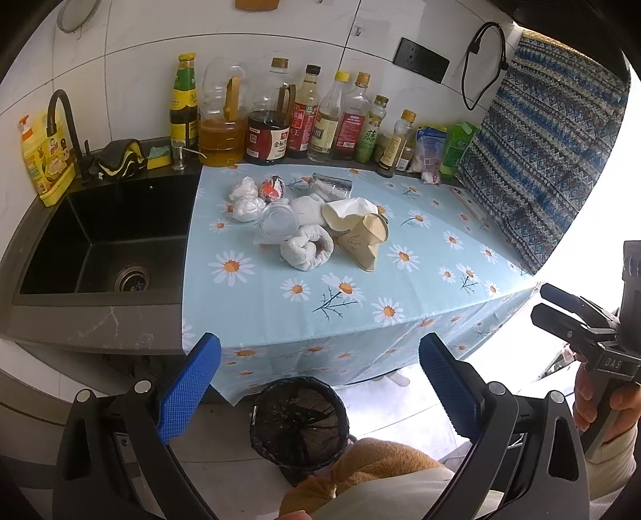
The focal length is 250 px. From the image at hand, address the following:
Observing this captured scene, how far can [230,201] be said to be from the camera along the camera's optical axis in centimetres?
43.7

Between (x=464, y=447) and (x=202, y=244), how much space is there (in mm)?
1595

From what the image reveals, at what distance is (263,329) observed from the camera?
1.001ft

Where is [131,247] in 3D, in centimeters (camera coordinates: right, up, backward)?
(-51.7, 5.4, -52.5)

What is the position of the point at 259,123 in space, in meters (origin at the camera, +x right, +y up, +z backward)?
(-0.135, 0.310, -0.455)

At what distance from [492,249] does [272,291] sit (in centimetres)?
59.3

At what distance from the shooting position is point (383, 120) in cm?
60.0

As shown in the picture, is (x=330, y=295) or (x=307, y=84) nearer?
(x=330, y=295)

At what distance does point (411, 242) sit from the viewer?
48.5cm

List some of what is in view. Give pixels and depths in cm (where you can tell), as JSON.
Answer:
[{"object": "black bag", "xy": [298, 424], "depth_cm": 61.8}, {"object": "black sink", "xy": [107, 239]}, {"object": "clear plastic lid", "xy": [278, 222]}, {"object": "patterned curtain", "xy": [540, 159]}, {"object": "daisy tablecloth", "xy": [360, 303], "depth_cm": 36.5}, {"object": "red wrapper", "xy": [272, 189], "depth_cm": 42.7}]

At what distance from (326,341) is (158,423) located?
11.63 inches

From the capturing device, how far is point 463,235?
561 millimetres

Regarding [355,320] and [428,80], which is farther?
[428,80]

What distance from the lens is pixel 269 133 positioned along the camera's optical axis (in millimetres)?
473

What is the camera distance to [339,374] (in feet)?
1.886

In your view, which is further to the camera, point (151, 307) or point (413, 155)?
point (413, 155)

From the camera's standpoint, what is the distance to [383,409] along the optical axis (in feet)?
3.502

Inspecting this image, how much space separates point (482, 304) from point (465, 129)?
1.871 feet
